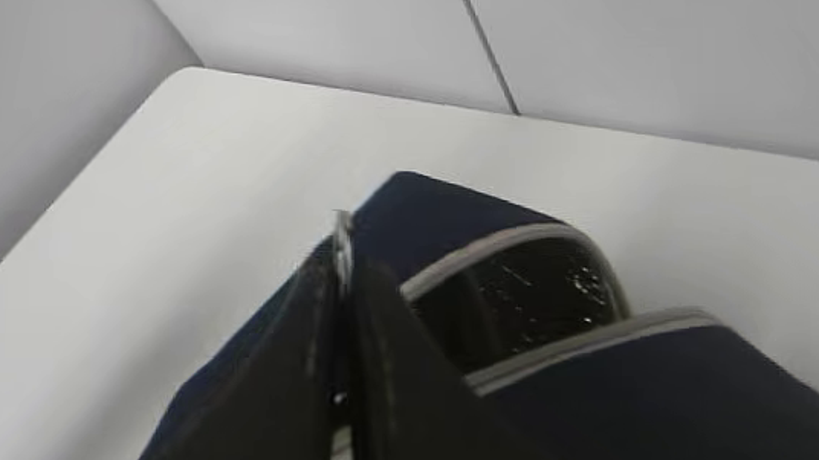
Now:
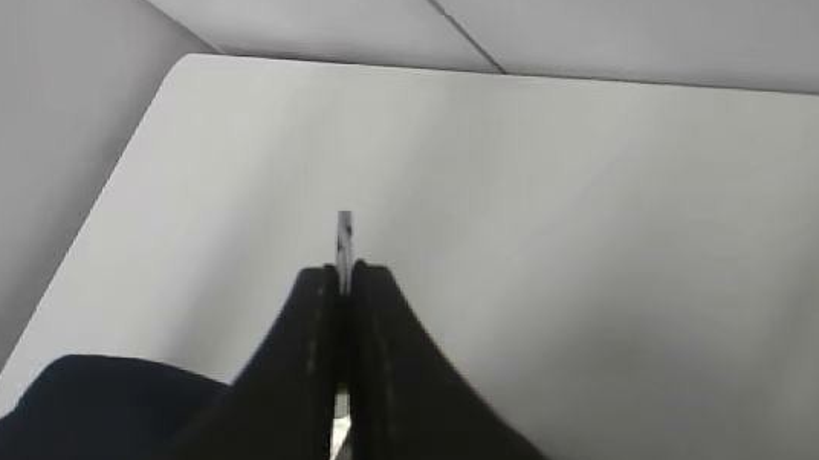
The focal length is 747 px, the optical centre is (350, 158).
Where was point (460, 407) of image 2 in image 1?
on the gripper
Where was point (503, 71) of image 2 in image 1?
[518, 113]
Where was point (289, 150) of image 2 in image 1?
[303, 158]
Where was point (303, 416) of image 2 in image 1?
on the gripper
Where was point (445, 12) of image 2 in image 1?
[492, 56]
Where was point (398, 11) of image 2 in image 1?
[446, 50]
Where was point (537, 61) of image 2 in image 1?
[553, 108]
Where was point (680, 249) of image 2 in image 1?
[669, 250]
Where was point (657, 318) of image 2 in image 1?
[651, 296]
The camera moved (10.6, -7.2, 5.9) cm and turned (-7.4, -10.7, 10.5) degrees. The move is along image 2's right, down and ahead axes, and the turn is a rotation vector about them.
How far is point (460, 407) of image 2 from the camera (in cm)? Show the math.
Match in image 1: it moves with the camera, so can't triangulate
Depth: about 7.8 cm
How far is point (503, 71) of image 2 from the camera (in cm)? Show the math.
Match in image 1: (518, 113)
Lens distortion: small
Without the rotation = (518, 113) rotated by (7.4, 10.7, -10.5) degrees = (656, -37)
Disparity in x = 656 - 503 = 153 px
Pixels from centre = 656 - 350 = 306 px
Depth = (focal length * move right - pixels from centre * move ahead) / disparity = (747 * 10.6 - 306 * 5.9) / 153 = (7918.2 - 1805.4) / 153 = 6112.8 / 153 = 40.0 cm
